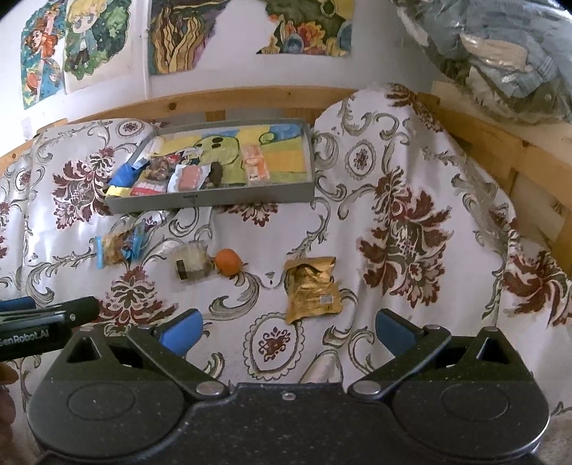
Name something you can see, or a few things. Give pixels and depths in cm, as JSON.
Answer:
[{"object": "tray", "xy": [215, 199], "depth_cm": 38.4}, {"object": "gold packet", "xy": [312, 290], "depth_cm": 29.2}, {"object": "cloth", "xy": [411, 200], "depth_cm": 30.5}]

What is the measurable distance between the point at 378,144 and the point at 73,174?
22.24 inches

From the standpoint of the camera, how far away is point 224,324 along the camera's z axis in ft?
0.882

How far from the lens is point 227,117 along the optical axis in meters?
0.579

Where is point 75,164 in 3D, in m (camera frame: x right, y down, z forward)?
(-0.433, -0.167, 0.394)

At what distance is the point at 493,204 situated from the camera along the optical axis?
1.044ft

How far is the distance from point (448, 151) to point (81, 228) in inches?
24.63

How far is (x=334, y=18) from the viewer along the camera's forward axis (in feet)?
1.592

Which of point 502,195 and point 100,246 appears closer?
point 502,195

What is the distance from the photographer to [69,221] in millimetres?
354

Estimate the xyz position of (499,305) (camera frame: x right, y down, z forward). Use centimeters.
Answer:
(17.1, 4.8, 16.4)

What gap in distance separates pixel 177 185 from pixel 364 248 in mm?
310

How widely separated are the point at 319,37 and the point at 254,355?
27.55 inches

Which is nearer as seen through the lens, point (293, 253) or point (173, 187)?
point (293, 253)

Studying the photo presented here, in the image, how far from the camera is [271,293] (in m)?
0.312

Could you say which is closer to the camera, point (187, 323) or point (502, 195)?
point (187, 323)

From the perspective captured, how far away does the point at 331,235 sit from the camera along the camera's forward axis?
0.371m

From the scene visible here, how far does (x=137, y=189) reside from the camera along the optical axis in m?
0.384
